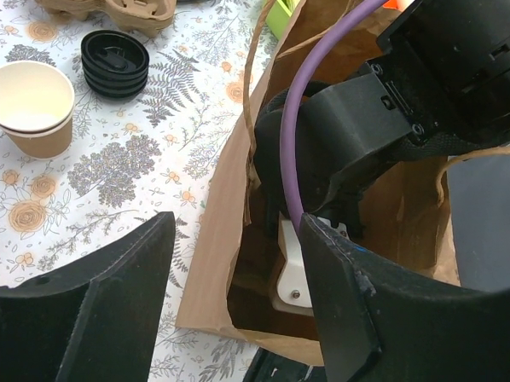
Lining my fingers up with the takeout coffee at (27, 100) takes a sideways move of 225 mm left.
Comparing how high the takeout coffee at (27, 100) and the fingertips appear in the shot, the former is higher.
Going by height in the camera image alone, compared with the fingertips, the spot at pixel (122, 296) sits lower.
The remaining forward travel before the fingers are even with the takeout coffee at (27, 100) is 207 mm.
